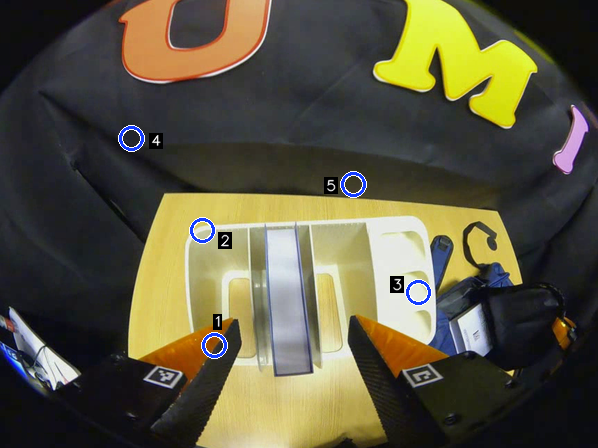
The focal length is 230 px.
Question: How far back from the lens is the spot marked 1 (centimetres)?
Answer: 9.9 centimetres

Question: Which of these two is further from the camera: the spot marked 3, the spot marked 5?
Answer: The spot marked 5

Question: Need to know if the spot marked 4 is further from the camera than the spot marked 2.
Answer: Yep

